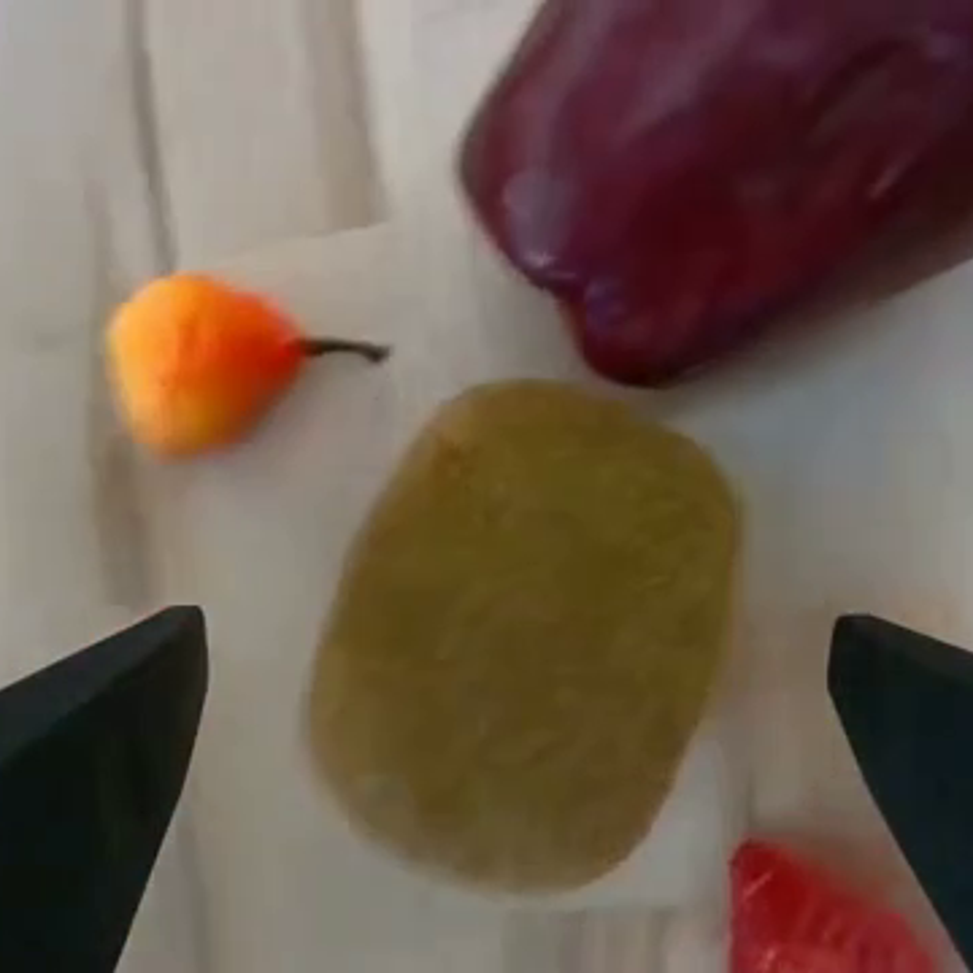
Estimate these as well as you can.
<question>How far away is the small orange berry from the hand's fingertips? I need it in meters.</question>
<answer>0.074</answer>
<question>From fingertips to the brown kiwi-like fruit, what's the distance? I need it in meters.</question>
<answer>0.003</answer>
